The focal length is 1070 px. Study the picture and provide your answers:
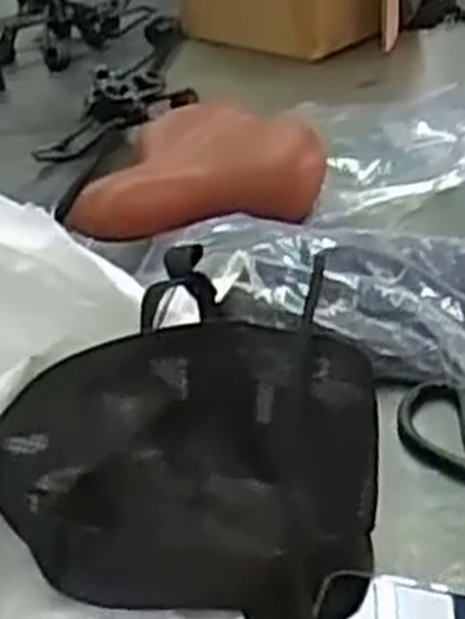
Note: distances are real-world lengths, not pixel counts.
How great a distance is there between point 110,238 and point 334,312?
0.22m

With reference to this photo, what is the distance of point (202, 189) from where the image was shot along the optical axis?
36.96 inches

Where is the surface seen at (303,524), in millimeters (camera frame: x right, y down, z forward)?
(38, 115, 572)

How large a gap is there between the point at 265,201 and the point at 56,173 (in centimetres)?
23.2

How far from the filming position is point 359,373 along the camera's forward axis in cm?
60.1

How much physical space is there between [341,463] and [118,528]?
12.3 cm

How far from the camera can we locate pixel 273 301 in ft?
2.50

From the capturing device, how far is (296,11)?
4.638 feet

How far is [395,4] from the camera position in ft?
4.56

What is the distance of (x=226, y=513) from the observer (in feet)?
1.84

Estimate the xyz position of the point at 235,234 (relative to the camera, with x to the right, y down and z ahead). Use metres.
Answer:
(0.003, -0.059, 0.851)

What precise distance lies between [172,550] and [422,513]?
0.16 metres

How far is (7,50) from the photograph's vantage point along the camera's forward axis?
1.39 m

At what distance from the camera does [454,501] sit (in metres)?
0.64

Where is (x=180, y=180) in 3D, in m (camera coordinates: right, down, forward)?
(-0.044, -0.110, 0.925)

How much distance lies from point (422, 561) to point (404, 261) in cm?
28.8

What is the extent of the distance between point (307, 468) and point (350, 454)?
27mm

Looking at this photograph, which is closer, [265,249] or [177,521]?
[177,521]

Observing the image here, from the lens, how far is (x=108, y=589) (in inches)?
22.25
